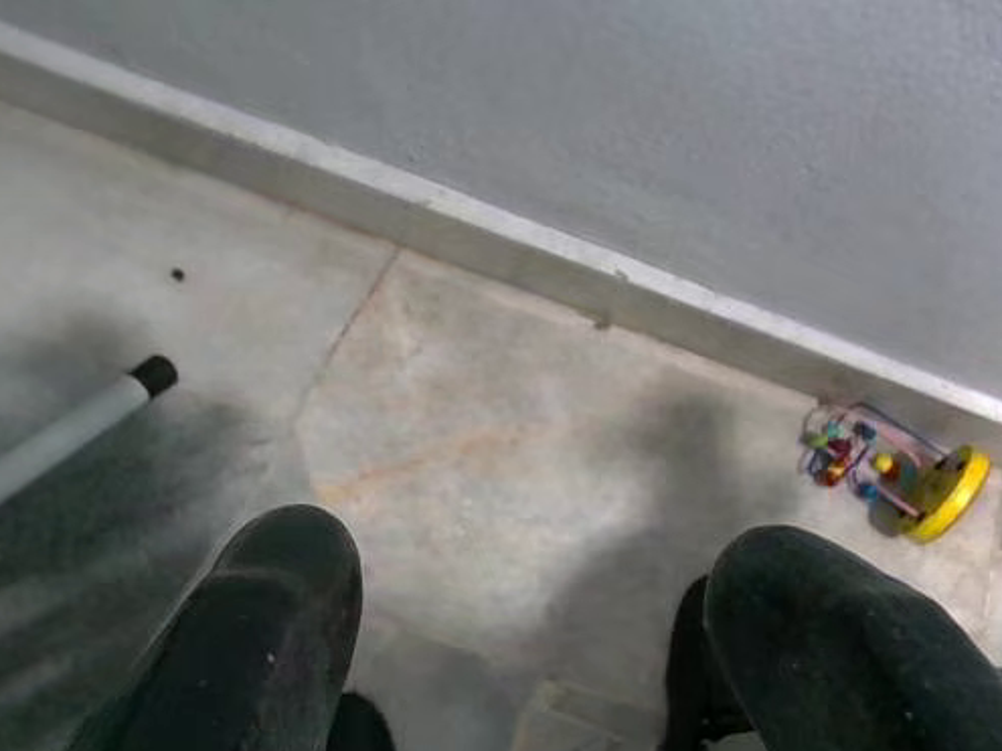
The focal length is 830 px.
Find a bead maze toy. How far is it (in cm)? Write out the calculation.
Position in the image: (913, 484)
Endpoints: (870, 513), (905, 427)
Size in pixels = sqrt((905 - 870)**2 + (513 - 427)**2) = 93 px
True size ~ 7.5 cm
Depth = focal length * true size / size in pixels = 830 * 7.5 / 93 = 66.9 cm
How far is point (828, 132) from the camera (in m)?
0.395
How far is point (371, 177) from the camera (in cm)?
57.8
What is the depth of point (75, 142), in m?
0.659
